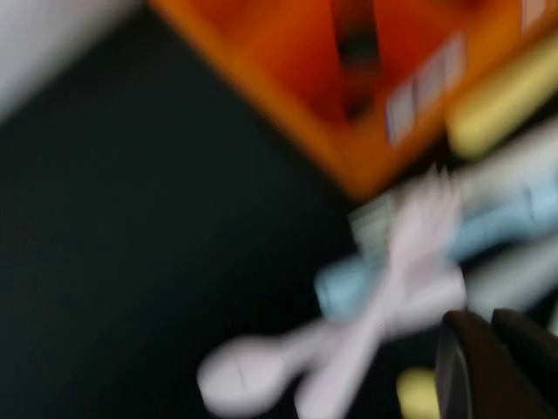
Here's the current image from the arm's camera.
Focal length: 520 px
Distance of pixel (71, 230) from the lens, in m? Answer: Maybe 0.338 metres.
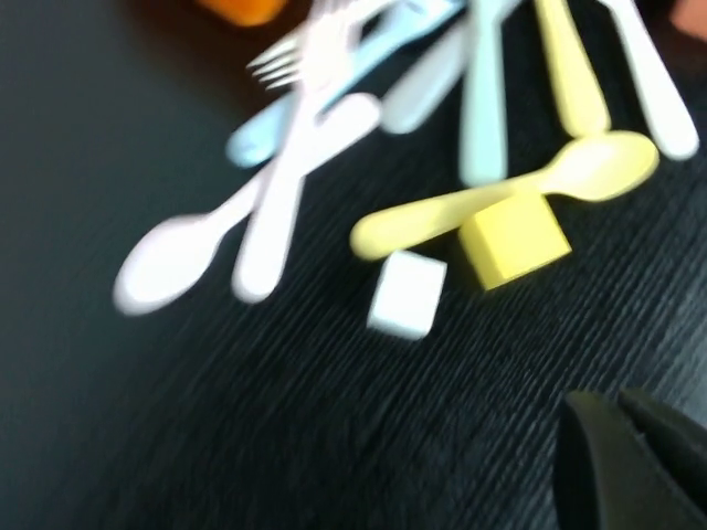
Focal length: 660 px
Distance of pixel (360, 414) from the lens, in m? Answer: Maybe 0.327 metres.
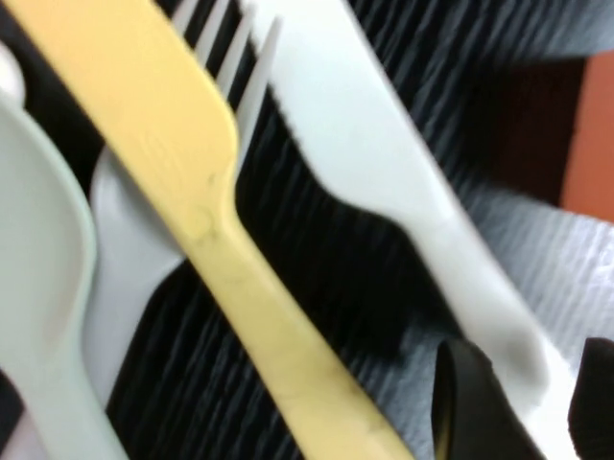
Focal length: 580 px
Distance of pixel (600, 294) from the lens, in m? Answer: Maybe 0.140 metres.
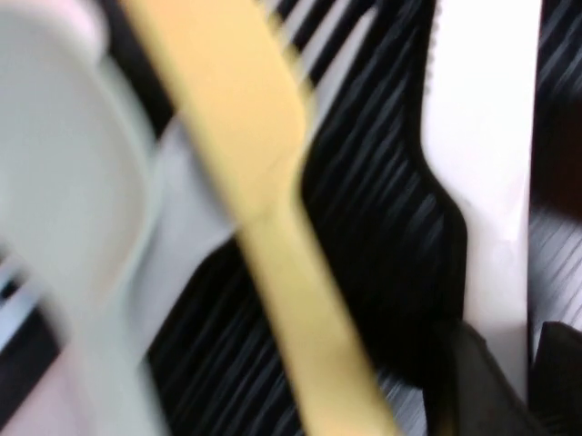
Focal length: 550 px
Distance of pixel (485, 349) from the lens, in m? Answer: Maybe 0.097 metres.
